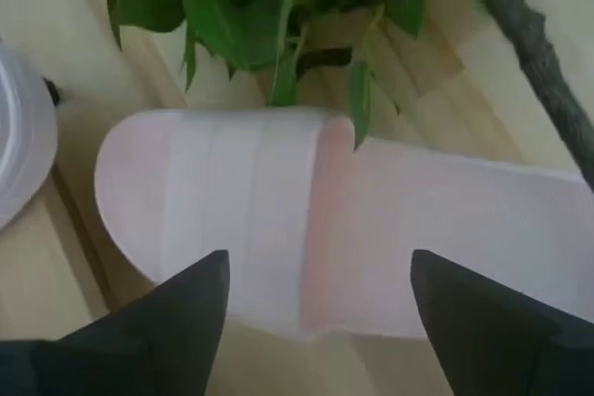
Measured along the approach axis, the fingertips are short of the green plant by 3.8 centimetres.
Measured along the approach axis, the fingertips are short of the pink slide near [244, 182] by 4.0 centimetres.
The TCP, moving up or down in the tool frame to center on the green plant, needs to go 6.7 centimetres up.
Pointing the fingers straight at the pink slide near [244, 182] calls for a shift of 2.9 centimetres to the left and 1.2 centimetres up.
